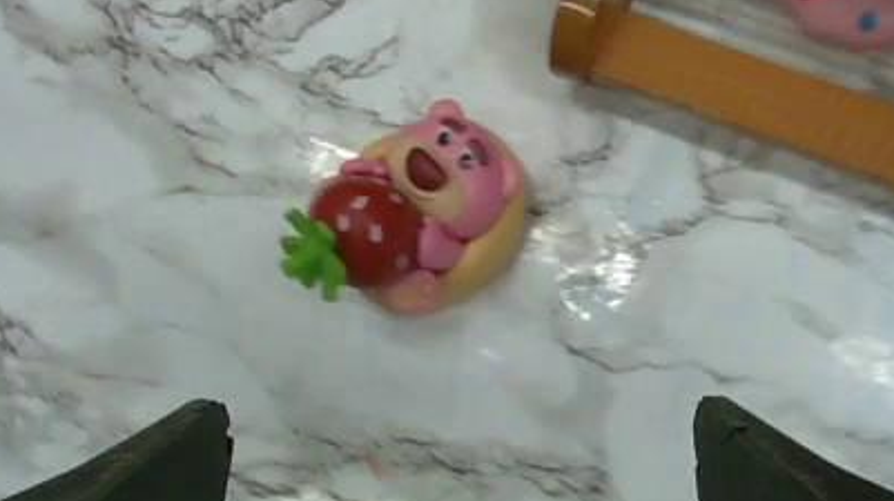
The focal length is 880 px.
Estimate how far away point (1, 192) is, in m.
0.307
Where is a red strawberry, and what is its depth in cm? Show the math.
Position in the image: (357, 237)
Edge pixels: (286, 238), (415, 238)
Span in pixels = 415 − 286 = 129 px
Actual span ≈ 3.4 cm
Depth = focal length × actual span ÷ span in pixels = 880 × 3.4 ÷ 129 = 23.2 cm
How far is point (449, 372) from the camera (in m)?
0.270
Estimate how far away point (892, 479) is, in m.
0.243
